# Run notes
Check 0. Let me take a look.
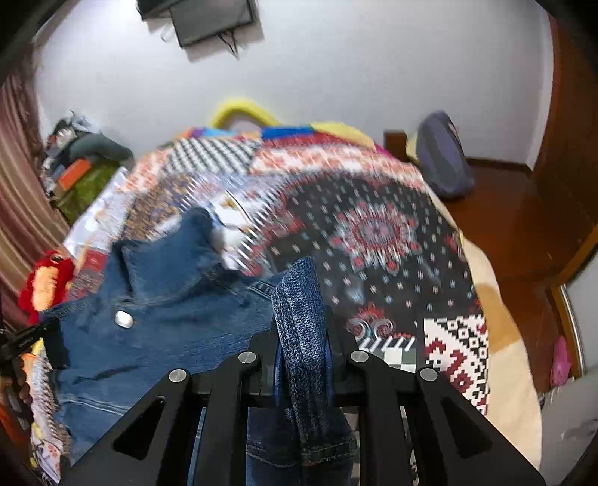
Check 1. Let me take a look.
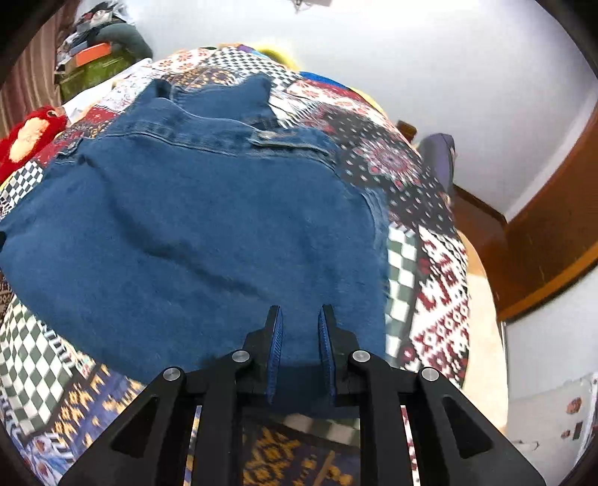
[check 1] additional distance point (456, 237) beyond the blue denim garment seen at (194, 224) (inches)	4
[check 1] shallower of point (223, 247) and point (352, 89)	point (223, 247)
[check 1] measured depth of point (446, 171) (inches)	42
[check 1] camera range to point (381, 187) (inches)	10
